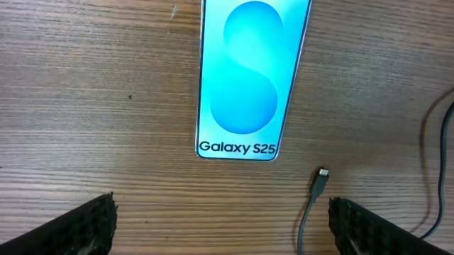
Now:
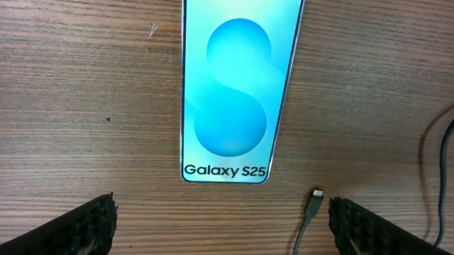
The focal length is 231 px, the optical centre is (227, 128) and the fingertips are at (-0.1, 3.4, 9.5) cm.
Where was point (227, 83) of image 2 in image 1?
[242, 63]
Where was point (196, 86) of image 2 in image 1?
[213, 66]
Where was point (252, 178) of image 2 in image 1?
[262, 156]
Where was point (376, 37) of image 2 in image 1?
[381, 20]
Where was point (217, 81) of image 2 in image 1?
[233, 61]
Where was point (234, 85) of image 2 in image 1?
[249, 65]
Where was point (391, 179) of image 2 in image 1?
[393, 160]
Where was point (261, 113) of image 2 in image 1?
[272, 92]
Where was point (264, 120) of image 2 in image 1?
[275, 99]
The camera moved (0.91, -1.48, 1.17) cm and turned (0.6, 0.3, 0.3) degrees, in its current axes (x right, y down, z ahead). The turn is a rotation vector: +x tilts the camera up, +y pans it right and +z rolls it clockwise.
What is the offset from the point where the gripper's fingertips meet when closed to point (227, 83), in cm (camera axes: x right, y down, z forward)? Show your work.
Match in image 1: (242, 63)
Lens distortion: small
Corrected for the turn = (242, 63) rotated by (-0.6, -0.3, -0.3) degrees = (240, 66)
Disparity in y = 66 - 83 = -17 px
Pixels from centre = 66 - 128 = -62 px
Depth = (focal length × move down - pixels from centre × move ahead) / disparity = (231 × (-1.48) - (-62) × 1.17) / (-17) = (-341.88 - (-72.54)) / (-17) = -269.34 / (-17) = 15.8 cm
Right of the camera = (x - centre x) × depth / focal length = (227 - 227) × 15.8 / 231 = 0.0 cm
Down from the camera = (y - centre y) × depth / focal length = (83 - 128) × 15.8 / 231 = -3.1 cm
Offset = (right, down, depth) - fingertips = (0.0, -3.1, 15.8) - (-0.1, 3.4, 9.5) = (0.1, -6.5, 6.3) cm
Between the fingers? no
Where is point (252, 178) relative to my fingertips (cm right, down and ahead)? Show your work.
Match in image 1: (262, 156)
Lens distortion: small
Corrected for the turn = (262, 156) rotated by (-0.6, -0.3, -0.3) degrees = (261, 158)
Disparity in y = 158 - 178 = -20 px
Pixels from centre = 158 - 128 = 30 px
Depth = (focal length × move down - pixels from centre × move ahead) / disparity = (231 × (-1.48) - 30 × 1.17) / (-20) = (-341.88 - 35.1) / (-20) = -376.98 / (-20) = 18.8 cm
Right of the camera = (x - centre x) × depth / focal length = (252 - 227) × 18.8 / 231 = 2.0 cm
Down from the camera = (y - centre y) × depth / focal length = (178 - 128) × 18.8 / 231 = 4.1 cm
Offset = (right, down, depth) - fingertips = (2.0, 4.1, 18.8) - (-0.1, 3.4, 9.5) = (2.1, 0.7, 9.3) cm
Between the fingers? no
